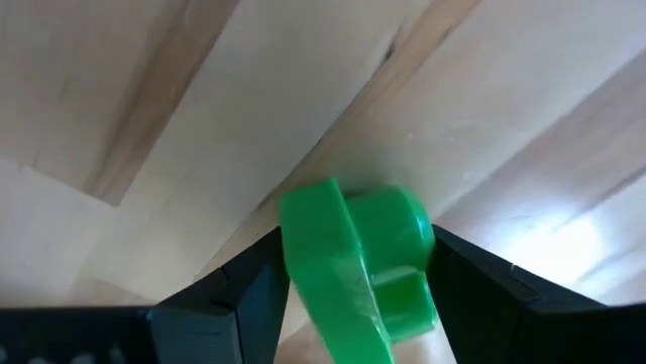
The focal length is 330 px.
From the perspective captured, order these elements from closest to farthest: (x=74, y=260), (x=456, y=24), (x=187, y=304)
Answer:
(x=187, y=304)
(x=456, y=24)
(x=74, y=260)

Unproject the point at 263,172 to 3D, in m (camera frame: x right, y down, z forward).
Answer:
(-0.020, -0.003, 0.100)

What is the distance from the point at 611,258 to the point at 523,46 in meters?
0.109

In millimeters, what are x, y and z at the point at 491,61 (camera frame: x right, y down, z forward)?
(43, -32, 86)

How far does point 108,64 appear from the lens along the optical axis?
79mm

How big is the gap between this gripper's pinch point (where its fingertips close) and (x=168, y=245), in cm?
6.8

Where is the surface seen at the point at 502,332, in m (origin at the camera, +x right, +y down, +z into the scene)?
(0.034, 0.029, 0.064)

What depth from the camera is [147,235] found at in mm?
111

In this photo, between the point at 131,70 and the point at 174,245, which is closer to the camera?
the point at 131,70

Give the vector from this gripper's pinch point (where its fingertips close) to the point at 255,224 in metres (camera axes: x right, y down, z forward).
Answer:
(-0.036, -0.004, 0.003)

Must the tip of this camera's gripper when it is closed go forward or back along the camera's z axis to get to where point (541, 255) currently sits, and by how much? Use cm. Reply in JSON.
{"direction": "forward", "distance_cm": 2.3}

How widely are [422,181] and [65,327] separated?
0.094 m

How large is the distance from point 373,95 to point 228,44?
39 mm

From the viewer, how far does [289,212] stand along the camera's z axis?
0.092 meters

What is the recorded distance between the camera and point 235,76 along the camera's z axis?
0.083m

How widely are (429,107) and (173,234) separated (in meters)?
0.093

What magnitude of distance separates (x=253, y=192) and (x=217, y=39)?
0.151 feet

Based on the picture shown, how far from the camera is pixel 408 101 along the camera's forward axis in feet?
0.297

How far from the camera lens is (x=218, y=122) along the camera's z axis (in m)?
0.090

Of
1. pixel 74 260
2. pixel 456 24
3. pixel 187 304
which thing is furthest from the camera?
pixel 74 260

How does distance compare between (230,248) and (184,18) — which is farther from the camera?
(230,248)

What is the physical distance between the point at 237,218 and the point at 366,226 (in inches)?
1.82

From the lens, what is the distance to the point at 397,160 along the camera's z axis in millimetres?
101

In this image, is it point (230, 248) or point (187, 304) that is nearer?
point (187, 304)

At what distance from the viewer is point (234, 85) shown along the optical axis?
0.085 m

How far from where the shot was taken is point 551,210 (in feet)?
0.387

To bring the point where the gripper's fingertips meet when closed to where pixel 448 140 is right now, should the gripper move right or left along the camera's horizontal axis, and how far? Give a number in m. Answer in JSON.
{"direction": "right", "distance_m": 0.026}
